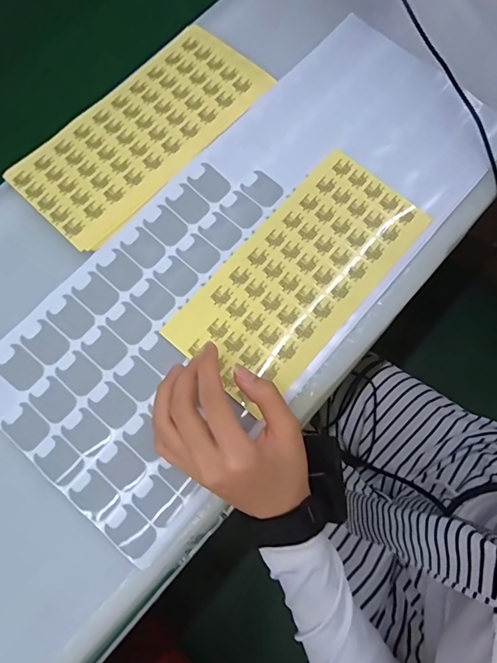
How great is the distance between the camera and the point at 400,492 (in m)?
0.523

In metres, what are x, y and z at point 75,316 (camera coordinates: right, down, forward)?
(-0.136, -0.011, 0.355)

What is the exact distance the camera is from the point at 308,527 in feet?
0.954

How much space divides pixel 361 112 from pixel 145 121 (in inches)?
7.67

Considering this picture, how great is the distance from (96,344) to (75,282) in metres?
0.054

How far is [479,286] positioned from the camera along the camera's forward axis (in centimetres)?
99.1

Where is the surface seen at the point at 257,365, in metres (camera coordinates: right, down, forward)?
(0.008, 0.026, 0.331)

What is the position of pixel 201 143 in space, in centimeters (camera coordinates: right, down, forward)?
(-4.0, -16.3, 39.1)

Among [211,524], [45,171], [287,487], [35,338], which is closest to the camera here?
[287,487]

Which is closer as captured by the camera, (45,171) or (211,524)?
(211,524)

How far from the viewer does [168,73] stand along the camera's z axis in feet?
1.353

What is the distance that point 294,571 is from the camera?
0.302m

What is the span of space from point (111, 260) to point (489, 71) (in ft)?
1.178

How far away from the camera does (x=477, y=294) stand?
39.49 inches

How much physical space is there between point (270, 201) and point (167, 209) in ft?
0.285

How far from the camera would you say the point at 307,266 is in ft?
1.155

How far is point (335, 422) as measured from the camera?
0.583 m

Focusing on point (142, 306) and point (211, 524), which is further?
point (142, 306)

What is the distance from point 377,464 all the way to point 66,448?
0.394 m

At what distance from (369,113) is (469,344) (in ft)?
2.704

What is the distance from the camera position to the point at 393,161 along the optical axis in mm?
379

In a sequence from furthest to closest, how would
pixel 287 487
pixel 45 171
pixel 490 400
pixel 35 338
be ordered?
pixel 490 400, pixel 45 171, pixel 35 338, pixel 287 487

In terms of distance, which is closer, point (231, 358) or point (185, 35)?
point (231, 358)
